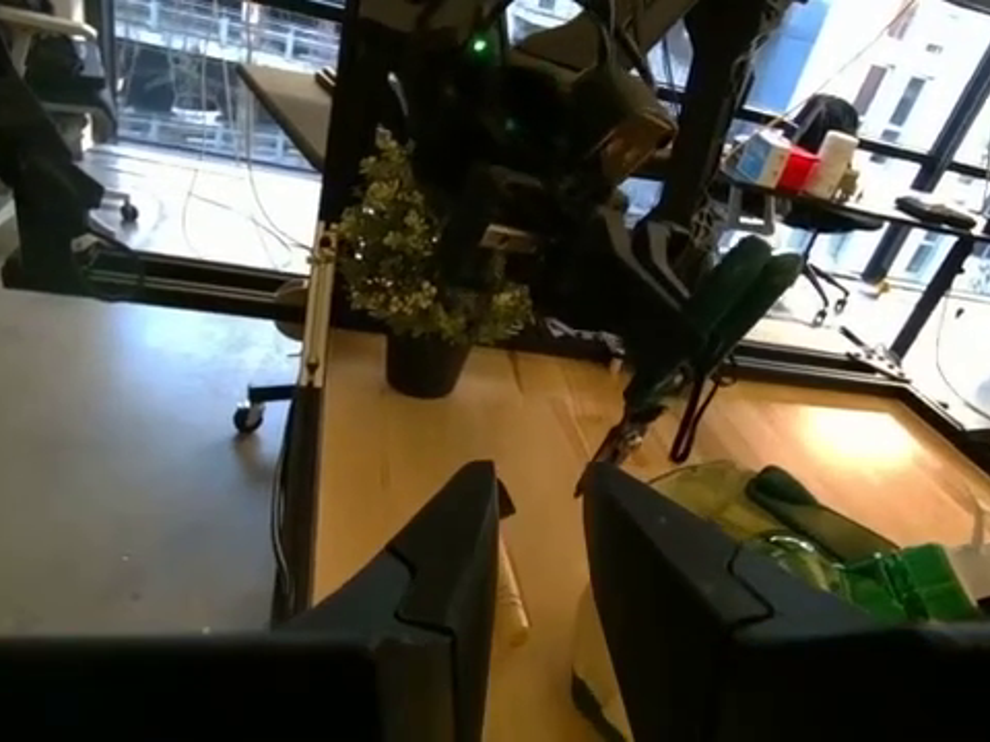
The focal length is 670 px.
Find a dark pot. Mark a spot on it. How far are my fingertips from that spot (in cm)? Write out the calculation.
Where the fingertips would meet: at (553, 486), depth ~ 10.9 cm
Dark pot: at (425, 361), depth ~ 57.0 cm
Ahead = object depth - fingertip depth = 57.0 - 10.9 = 46.1 cm
Right of the fingertips ~ -6.3 cm
Down from the fingertips ~ -2.8 cm
Distance = sqrt(ahead**2 + right**2 + down**2) = sqrt(46.1**2 + (-6.3)**2 + (-2.8)**2) = 46.6 cm
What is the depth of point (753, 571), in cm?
6.8
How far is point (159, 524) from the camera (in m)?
1.397
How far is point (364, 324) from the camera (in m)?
0.654
